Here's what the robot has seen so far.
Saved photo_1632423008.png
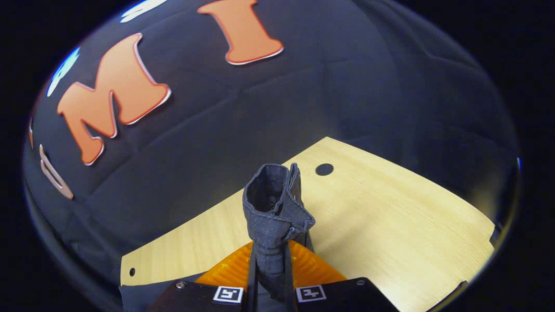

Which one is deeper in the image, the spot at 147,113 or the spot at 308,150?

the spot at 308,150

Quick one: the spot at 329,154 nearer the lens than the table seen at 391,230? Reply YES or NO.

NO

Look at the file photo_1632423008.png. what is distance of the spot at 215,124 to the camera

around 0.384m

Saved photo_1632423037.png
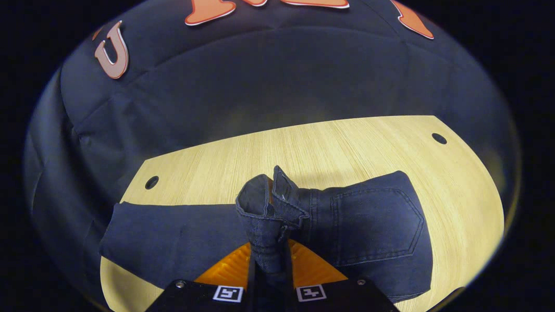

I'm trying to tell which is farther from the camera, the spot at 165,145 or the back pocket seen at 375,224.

the spot at 165,145

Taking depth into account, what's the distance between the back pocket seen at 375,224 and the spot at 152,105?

around 0.647m

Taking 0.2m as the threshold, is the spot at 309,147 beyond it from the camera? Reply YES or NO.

YES

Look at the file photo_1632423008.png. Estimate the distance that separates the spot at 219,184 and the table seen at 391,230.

around 0.465m

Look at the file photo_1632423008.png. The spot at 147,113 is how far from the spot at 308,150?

around 0.509m

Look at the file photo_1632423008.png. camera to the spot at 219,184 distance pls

around 0.473m

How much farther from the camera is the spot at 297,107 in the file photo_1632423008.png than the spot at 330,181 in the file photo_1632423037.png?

0.173m

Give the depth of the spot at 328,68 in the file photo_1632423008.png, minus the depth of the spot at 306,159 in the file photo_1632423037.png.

0.092m

